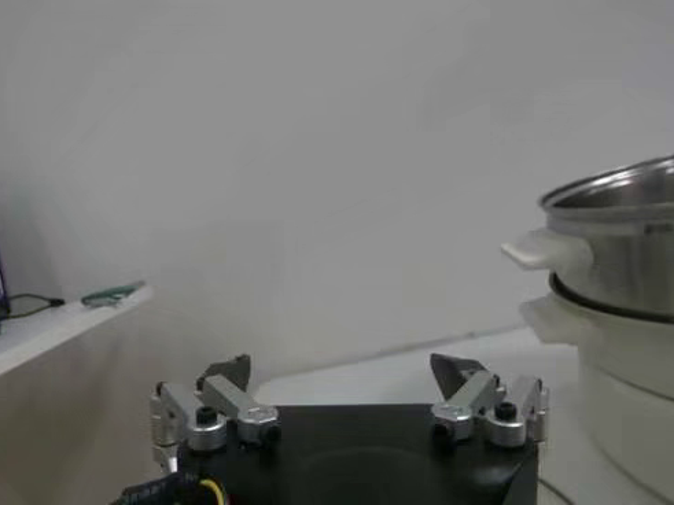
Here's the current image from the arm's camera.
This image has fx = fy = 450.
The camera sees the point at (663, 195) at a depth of 0.460m.
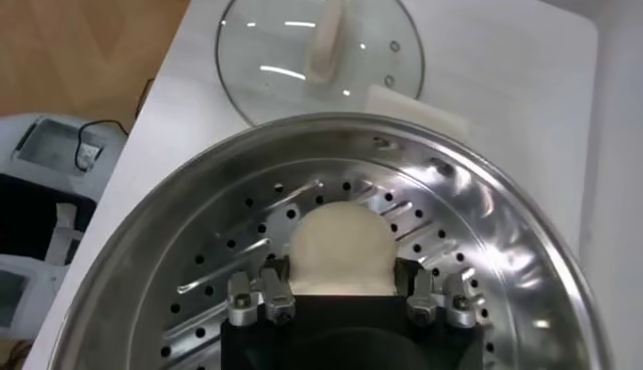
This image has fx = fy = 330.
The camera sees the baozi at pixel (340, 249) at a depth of 0.228m.
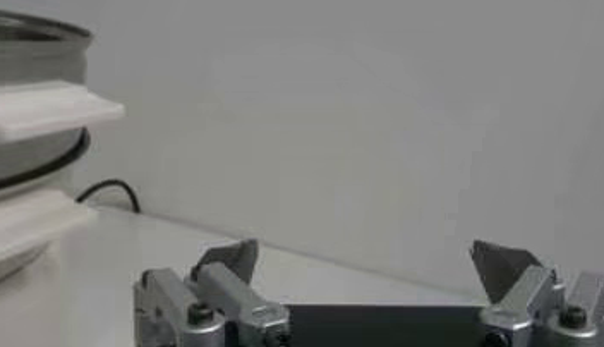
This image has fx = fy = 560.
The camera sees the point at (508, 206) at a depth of 0.535m.
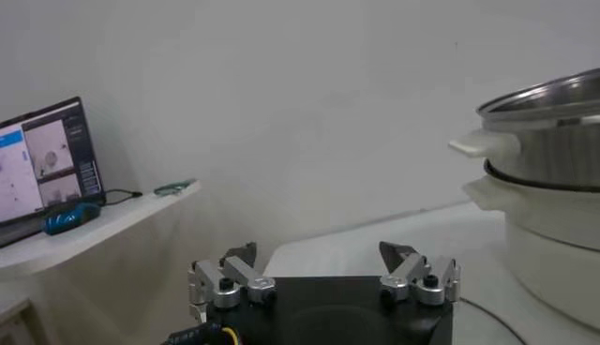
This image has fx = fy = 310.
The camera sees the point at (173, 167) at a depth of 0.769m.
